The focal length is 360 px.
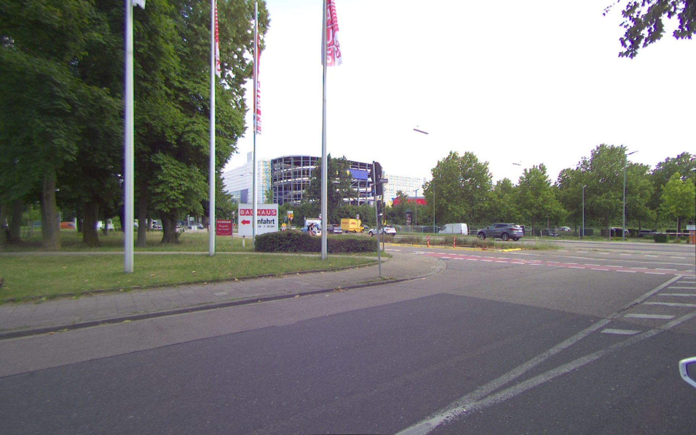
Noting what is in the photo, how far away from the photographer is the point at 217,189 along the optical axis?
25.6 meters

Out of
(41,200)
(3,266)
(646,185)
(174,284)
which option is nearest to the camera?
(174,284)

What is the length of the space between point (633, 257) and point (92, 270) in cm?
1963

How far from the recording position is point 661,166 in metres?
70.3

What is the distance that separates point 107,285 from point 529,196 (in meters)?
71.8

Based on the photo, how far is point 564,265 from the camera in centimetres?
1259

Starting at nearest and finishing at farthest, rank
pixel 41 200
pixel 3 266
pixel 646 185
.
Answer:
pixel 3 266 < pixel 41 200 < pixel 646 185

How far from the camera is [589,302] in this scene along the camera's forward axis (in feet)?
21.8

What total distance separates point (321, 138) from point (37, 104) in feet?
29.1

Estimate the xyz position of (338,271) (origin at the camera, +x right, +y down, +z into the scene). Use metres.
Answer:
(-0.38, 1.46, 10.59)

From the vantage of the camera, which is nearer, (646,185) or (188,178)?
(188,178)

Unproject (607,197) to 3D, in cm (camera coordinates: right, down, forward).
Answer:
(4696, -395, 6529)

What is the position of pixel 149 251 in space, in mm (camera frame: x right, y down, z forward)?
(-7827, 1178, 13867)

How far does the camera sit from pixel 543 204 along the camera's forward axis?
220 ft

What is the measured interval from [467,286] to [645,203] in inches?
3418

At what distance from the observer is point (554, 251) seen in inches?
715

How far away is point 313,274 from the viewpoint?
33.1ft

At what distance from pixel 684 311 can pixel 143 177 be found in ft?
74.0

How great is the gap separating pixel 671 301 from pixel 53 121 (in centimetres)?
1675

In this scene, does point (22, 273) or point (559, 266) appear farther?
point (559, 266)

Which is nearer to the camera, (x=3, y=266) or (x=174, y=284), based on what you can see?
(x=174, y=284)

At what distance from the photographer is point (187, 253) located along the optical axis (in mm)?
13517

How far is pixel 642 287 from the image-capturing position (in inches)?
312
